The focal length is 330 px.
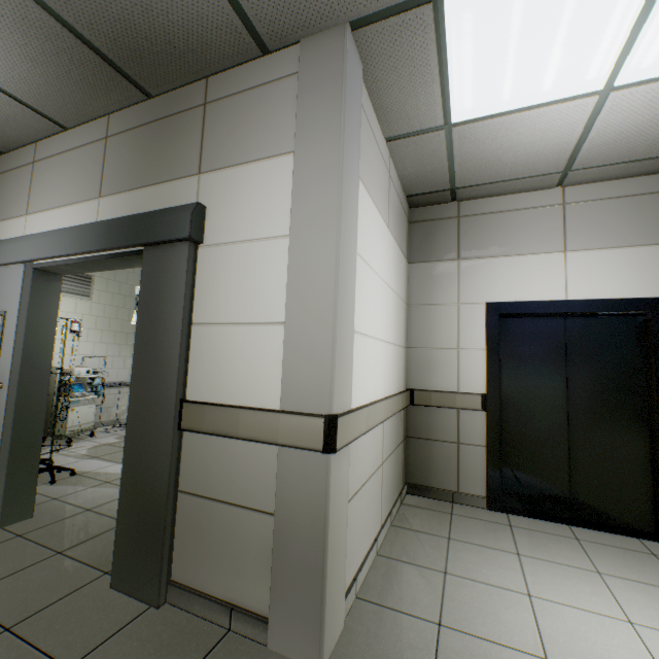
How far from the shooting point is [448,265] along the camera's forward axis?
3736 millimetres

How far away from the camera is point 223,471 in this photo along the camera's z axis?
1.86m

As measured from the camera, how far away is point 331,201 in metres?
1.75

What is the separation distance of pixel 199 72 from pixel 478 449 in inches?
158

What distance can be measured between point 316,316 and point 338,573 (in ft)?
4.35

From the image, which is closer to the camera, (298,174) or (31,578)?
(298,174)

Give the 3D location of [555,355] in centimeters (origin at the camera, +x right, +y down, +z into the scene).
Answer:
(229, 27, 334)

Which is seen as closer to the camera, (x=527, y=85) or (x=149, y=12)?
(x=149, y=12)

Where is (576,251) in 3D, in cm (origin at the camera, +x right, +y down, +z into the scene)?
(245, -77, 328)

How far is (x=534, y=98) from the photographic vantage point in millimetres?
2289

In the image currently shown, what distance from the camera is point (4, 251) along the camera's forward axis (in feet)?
9.16

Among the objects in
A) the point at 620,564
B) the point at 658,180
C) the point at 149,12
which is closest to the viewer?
the point at 149,12

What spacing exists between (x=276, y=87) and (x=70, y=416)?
5.54 metres

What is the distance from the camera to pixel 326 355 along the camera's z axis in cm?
167

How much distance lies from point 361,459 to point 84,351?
6077mm

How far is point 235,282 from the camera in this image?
197 cm

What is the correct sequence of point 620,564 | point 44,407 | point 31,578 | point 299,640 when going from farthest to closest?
point 44,407, point 620,564, point 31,578, point 299,640

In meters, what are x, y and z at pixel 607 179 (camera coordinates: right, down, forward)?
(2.71, -1.46, 3.22)

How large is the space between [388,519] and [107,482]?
9.98 ft

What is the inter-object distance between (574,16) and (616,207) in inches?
83.2

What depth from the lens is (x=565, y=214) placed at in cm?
335

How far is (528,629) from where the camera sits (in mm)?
1802

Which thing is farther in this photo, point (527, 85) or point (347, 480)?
point (527, 85)
